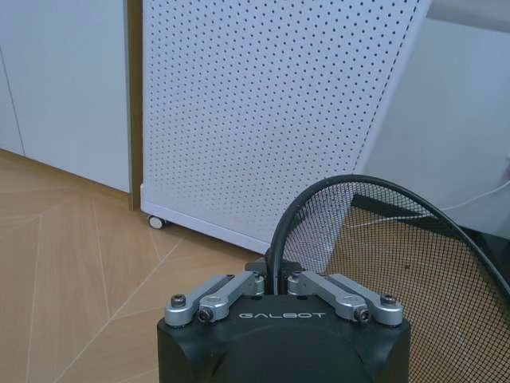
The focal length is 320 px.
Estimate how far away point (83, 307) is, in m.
0.70
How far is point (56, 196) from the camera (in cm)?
101.1
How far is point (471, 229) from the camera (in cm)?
119.3
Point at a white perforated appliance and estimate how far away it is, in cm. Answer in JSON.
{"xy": [268, 93], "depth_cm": 66.2}
